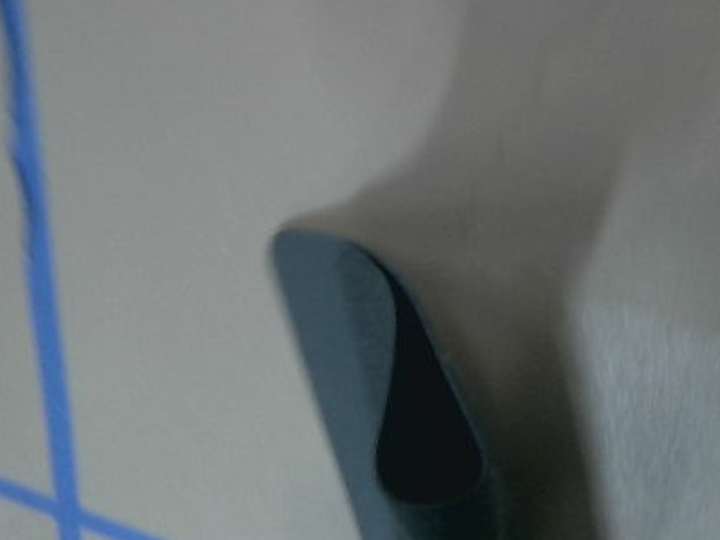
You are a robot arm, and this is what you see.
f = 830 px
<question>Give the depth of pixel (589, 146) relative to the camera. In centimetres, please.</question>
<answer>16.7 centimetres.</answer>
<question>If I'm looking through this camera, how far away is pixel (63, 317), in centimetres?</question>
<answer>25.3 centimetres.</answer>
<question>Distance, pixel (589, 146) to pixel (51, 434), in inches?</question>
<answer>8.1 inches.</answer>
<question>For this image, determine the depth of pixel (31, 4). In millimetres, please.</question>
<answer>197 millimetres.</answer>
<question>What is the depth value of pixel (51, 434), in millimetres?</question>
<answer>285 millimetres.</answer>
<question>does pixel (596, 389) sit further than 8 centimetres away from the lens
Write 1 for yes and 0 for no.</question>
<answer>1</answer>
